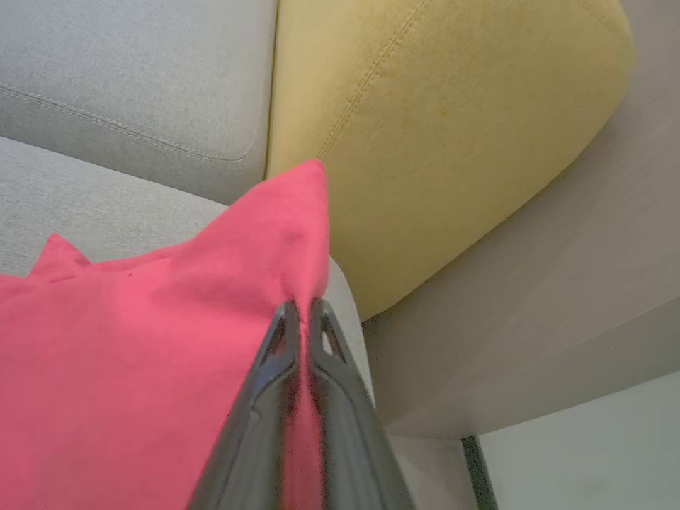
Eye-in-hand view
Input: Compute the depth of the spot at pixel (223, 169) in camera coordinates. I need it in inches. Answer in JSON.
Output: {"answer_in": 18.3}
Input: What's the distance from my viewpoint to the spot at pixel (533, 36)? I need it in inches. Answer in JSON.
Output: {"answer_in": 13.3}
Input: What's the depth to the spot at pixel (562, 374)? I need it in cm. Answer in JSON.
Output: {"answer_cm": 47.0}
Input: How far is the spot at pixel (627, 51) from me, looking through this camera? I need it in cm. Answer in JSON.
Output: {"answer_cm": 38.5}
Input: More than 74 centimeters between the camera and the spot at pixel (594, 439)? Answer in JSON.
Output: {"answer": false}
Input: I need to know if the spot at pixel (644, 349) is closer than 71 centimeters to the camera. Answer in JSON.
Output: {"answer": true}
